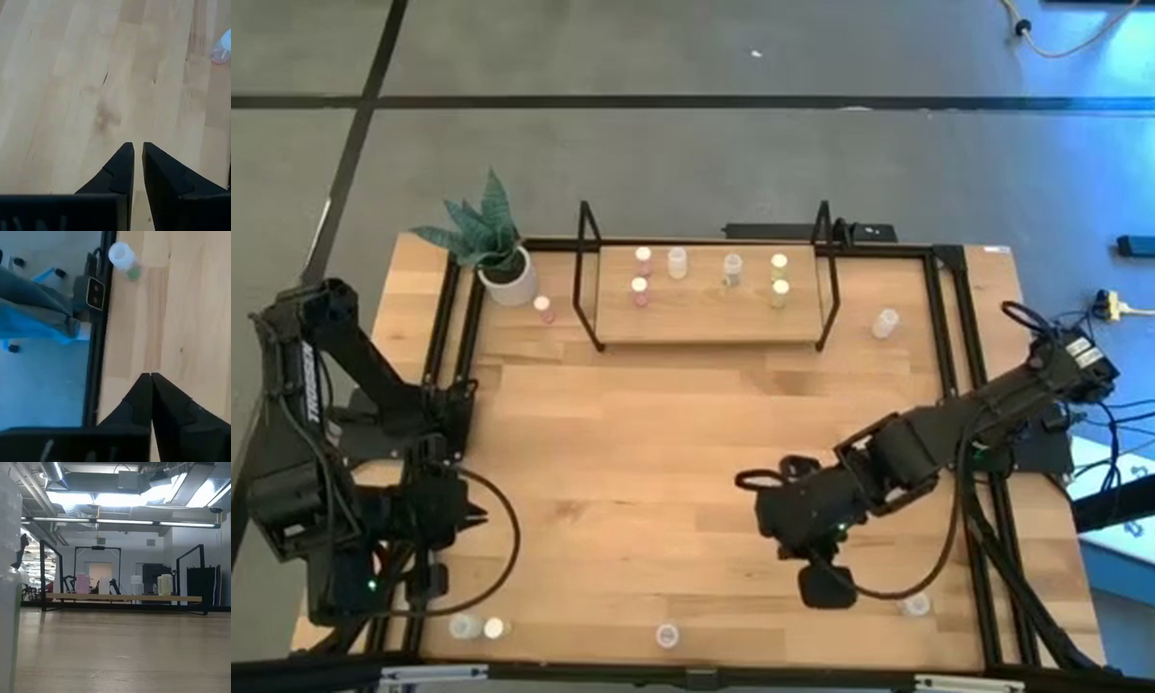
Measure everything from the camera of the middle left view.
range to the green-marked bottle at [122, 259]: 0.281 metres
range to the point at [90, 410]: 0.356 metres
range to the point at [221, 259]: 0.282 metres
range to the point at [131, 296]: 0.338 metres
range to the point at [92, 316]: 0.346 metres
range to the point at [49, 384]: 1.417 metres
